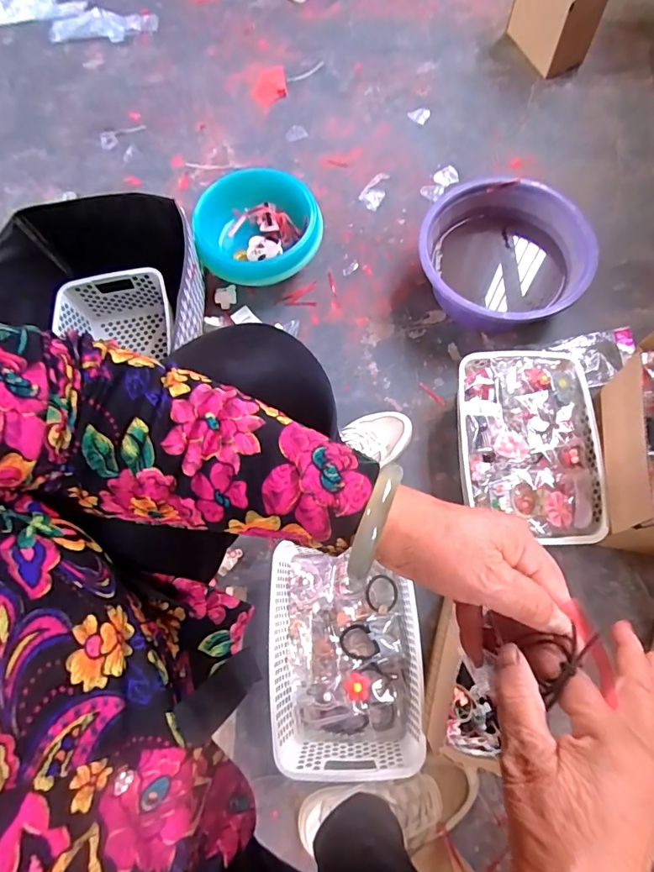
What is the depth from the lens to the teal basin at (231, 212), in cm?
88.6
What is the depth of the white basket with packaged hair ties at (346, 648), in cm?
66.1
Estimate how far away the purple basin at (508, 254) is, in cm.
83.9
